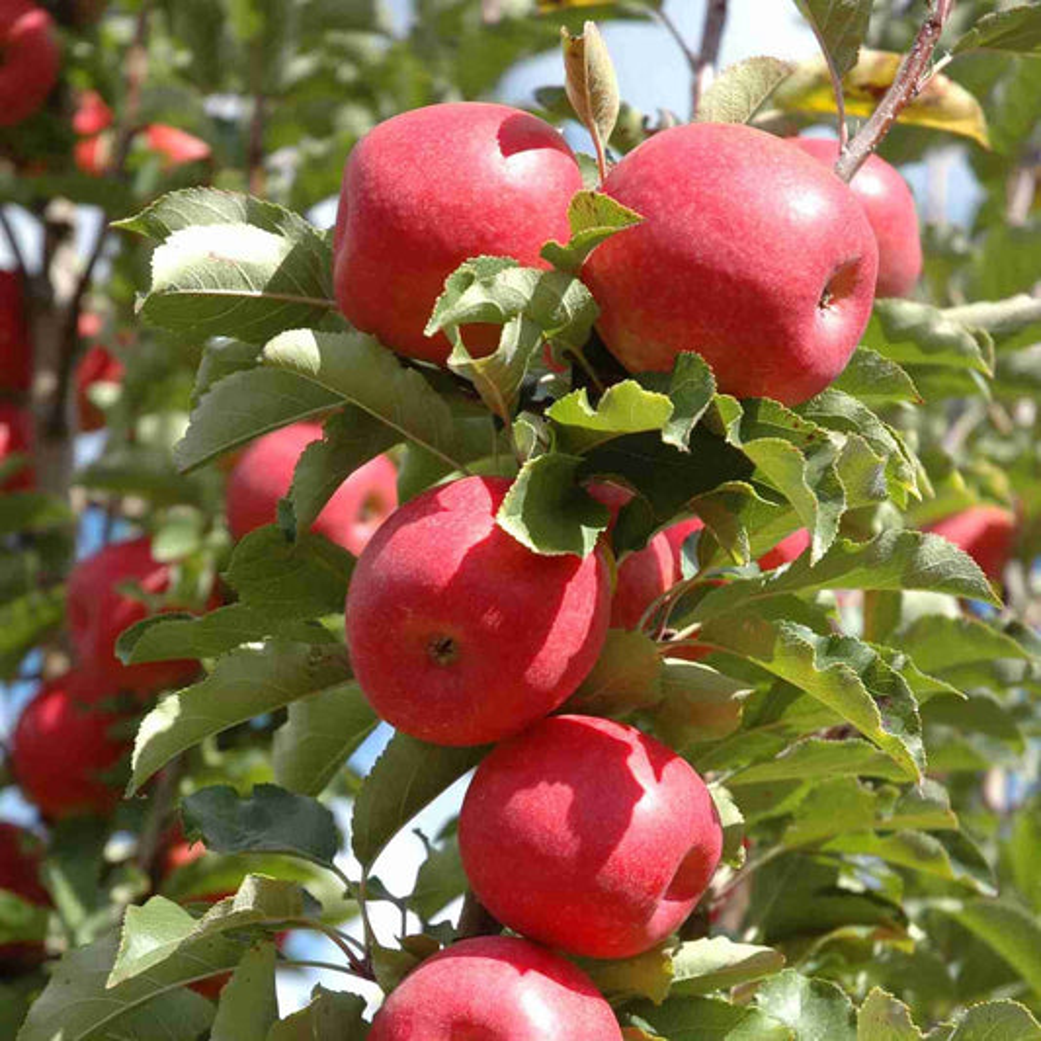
Input: the ripe apple at column 733, row 260, width
Output: 75 mm, roughly.
Input: How far does the camera sit from the green leaf at column 864, row 571?
Output: About 669 mm.
Input: Looking at the picture, what's the actual width of the green leaf at column 864, row 571?
Output: Maybe 37 mm.
